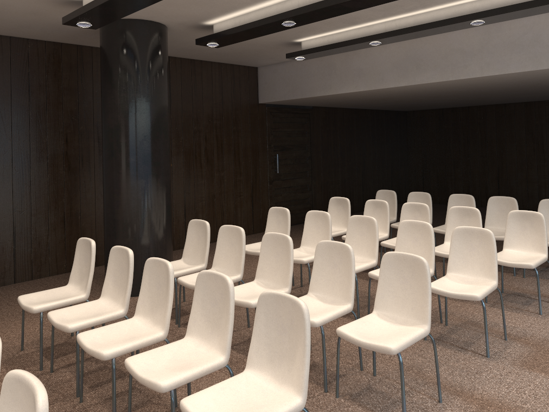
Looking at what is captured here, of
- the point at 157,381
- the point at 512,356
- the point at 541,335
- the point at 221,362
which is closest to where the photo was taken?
the point at 157,381

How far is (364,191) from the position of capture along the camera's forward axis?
11518mm

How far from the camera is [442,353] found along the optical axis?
3.93 metres

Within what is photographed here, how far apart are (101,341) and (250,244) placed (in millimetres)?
2836

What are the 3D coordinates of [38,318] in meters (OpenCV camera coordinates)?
(-2.36, 1.11, 4.98)

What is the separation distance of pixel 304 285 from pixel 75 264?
2.59 metres

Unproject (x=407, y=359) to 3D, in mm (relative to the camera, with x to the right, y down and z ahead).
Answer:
(1016, 1155, 3861)

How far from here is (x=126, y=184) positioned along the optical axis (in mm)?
5416

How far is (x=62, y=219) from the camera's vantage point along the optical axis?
6.57m

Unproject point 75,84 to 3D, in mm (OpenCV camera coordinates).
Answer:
(-2785, -1681, 6484)

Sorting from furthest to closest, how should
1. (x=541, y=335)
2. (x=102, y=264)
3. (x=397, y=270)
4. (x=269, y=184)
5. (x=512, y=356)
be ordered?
1. (x=269, y=184)
2. (x=102, y=264)
3. (x=541, y=335)
4. (x=512, y=356)
5. (x=397, y=270)

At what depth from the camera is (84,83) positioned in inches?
259

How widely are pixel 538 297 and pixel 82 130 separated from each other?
588 cm

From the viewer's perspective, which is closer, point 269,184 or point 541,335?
point 541,335

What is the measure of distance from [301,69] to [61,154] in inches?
161

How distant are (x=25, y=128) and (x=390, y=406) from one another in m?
5.40

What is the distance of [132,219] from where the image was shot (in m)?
5.46

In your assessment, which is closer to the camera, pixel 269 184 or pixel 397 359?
pixel 397 359

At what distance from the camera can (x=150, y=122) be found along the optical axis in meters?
5.41

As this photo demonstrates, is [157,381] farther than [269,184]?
No

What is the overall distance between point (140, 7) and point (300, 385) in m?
3.32

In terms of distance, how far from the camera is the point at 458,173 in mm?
11903

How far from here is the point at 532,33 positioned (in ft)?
17.8
